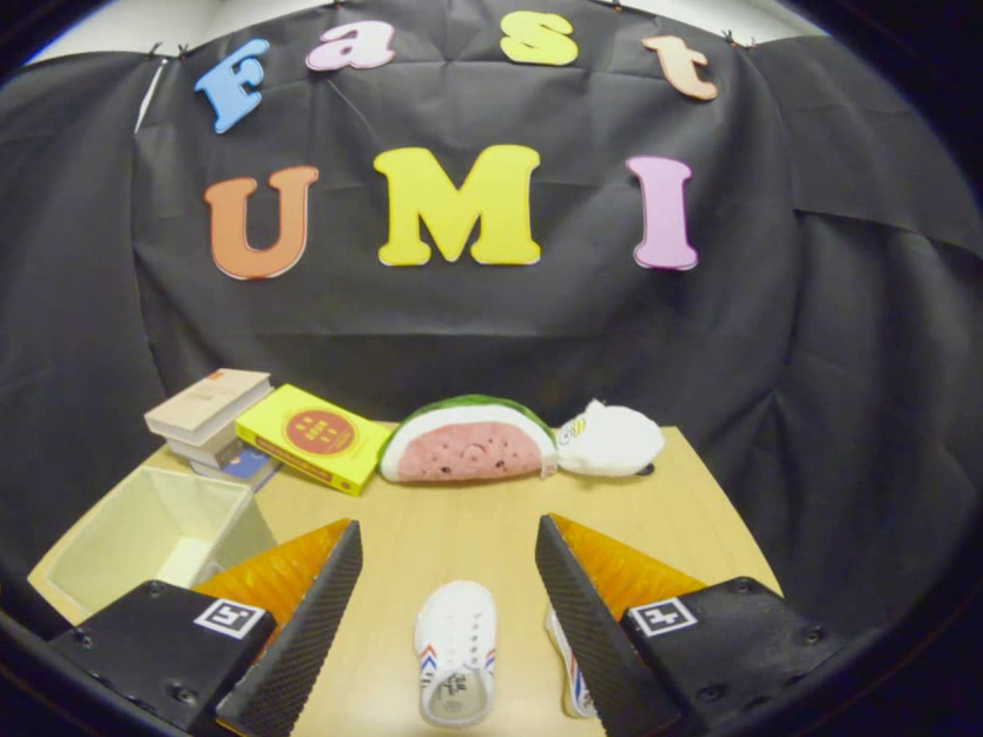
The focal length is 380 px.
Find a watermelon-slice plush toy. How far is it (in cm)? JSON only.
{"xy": [470, 436], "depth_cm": 60.3}
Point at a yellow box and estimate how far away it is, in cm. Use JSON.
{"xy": [297, 427], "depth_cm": 63.0}
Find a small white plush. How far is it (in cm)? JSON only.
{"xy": [612, 436], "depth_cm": 58.3}
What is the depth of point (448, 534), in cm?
49.2
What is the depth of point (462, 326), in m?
0.845
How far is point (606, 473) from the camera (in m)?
0.588
